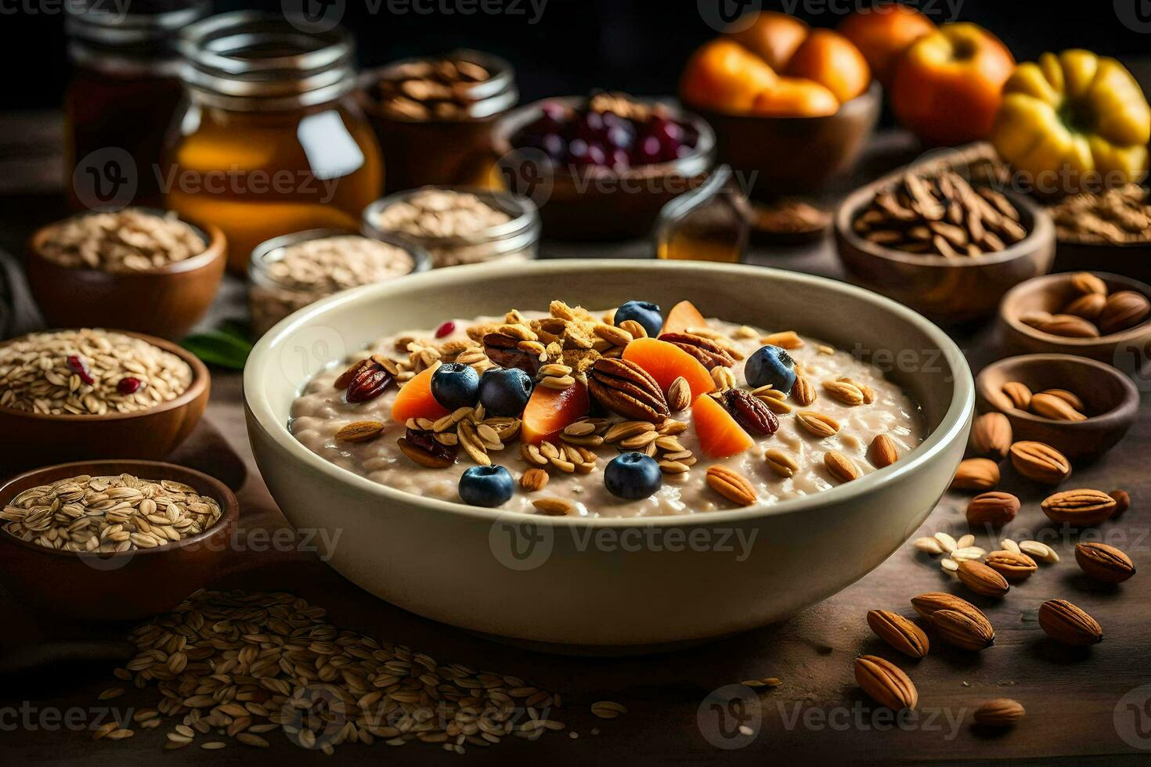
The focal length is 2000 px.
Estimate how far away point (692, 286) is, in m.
0.623
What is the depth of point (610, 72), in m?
1.014
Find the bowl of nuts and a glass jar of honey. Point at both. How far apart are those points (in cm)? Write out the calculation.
Bowl of nuts: pixel (944, 237), depth ≈ 71.0 cm
Glass jar of honey: pixel (269, 131), depth ≈ 73.1 cm
Difference across the image ≈ 24.6 cm
Depth difference = 73.1 - 71.0 = 2.1 cm
Total distance = √(difference across the image² + depth difference²) = √(24.6² + 2.1²) = 24.7 cm
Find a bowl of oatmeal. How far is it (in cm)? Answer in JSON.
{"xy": [607, 439], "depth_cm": 53.7}
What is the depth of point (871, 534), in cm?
51.1
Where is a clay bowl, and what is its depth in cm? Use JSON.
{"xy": [597, 184], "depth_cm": 77.4}
